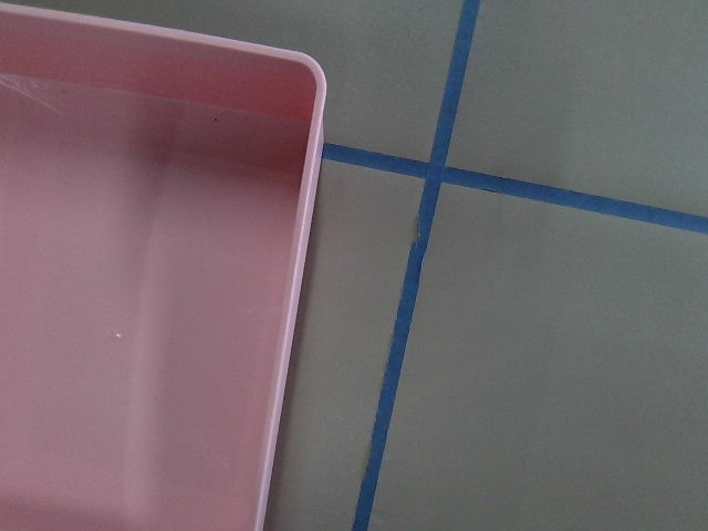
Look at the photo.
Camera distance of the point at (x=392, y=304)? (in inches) 13.0
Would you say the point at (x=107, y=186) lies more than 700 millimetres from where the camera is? no
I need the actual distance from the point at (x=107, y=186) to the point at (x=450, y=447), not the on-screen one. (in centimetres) 27.8
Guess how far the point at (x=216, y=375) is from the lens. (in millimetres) 334
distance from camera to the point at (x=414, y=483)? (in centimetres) 33.8
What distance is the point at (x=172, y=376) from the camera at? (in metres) 0.335
